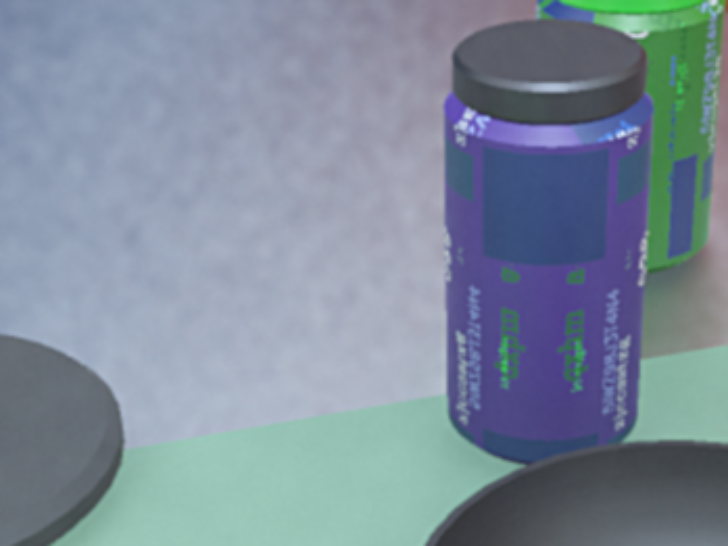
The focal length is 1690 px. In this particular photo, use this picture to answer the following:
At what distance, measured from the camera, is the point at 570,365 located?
0.592 m

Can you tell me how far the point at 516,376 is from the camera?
0.596 meters

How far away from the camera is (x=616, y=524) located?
1.805 ft

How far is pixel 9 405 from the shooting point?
634 mm

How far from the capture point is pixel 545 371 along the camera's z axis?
1.944 ft

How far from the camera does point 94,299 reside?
2.444ft

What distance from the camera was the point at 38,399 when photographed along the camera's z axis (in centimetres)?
63.7

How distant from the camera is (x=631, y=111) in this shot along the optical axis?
0.565m

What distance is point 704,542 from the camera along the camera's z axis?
1.798 ft
